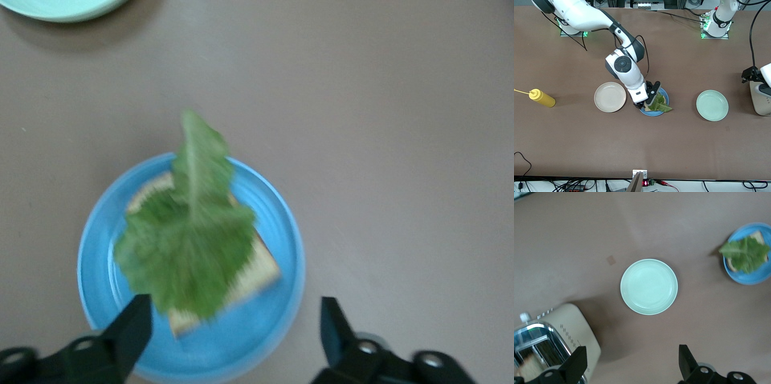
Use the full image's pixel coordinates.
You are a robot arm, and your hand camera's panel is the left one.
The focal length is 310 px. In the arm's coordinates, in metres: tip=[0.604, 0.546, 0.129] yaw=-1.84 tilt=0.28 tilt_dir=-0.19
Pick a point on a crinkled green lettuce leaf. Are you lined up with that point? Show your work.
Crinkled green lettuce leaf: pixel (189, 247)
Where the gripper would land: (249, 280)
Offset right in the image ~ -0.049 m
Offset up in the image ~ 0.030 m
Image right, in the arm's axes = (cos(yaw), sin(yaw)) = (cos(-1.84), sin(-1.84)) = (-0.266, -0.964)
Image up, in the arm's axes = (-sin(yaw), cos(yaw)) = (0.964, -0.266)
Move = offset right * image right + offset up * image up = -0.049 * (-0.266, -0.964) + 0.030 * (0.964, -0.266) = (0.042, 0.039) m
New position = tip + move = (0.604, 0.546) + (0.042, 0.039) = (0.646, 0.585) m
Length of the move = sqrt(0.042**2 + 0.039**2) = 0.057 m
Lined up (within 0.02 m)? 0.057 >= 0.02, so no
